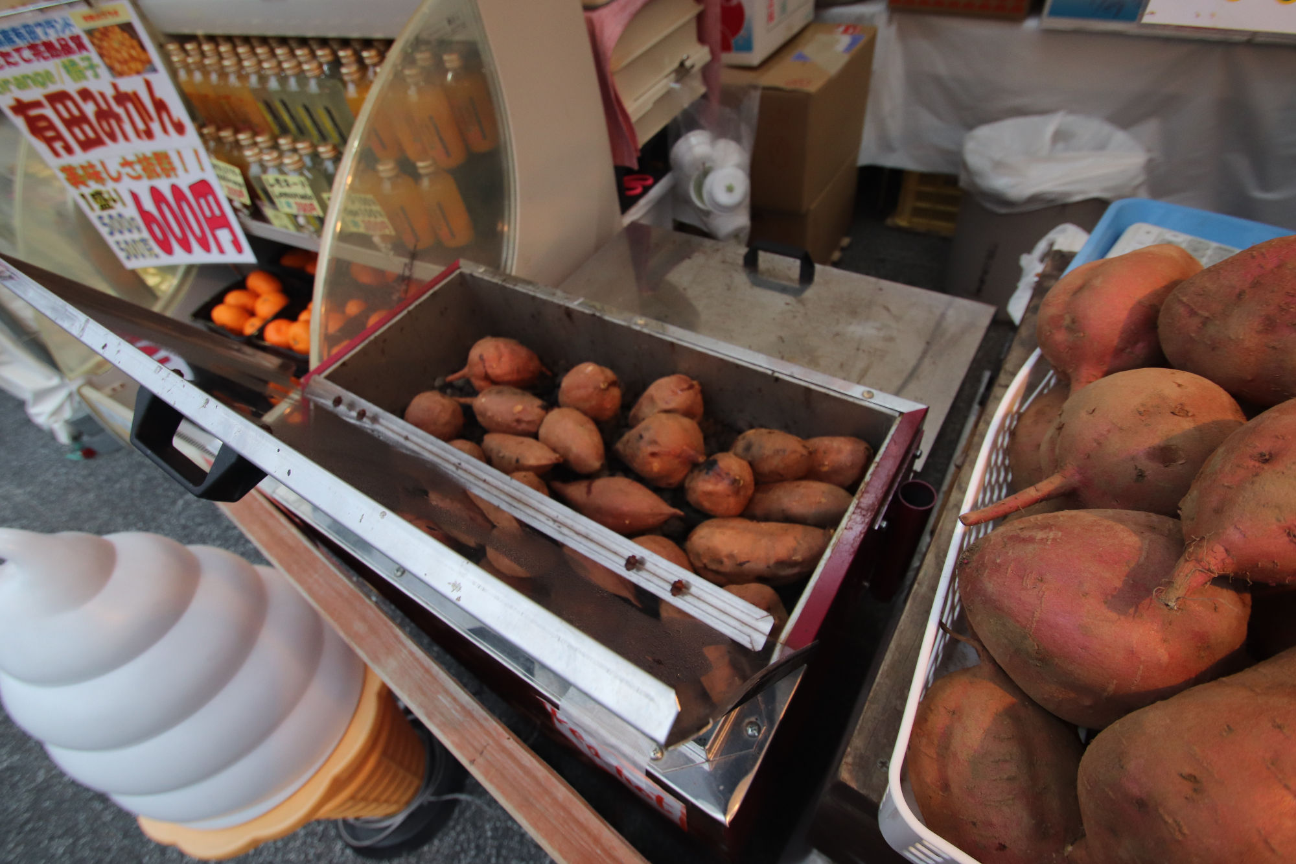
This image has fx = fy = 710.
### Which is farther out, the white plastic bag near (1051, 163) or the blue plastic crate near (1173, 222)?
the white plastic bag

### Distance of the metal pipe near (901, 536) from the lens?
about 63.0 centimetres

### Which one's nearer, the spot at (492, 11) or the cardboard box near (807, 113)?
the spot at (492, 11)

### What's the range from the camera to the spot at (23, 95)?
about 94.4 centimetres

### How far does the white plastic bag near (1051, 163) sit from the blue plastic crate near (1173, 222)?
about 61.1 centimetres

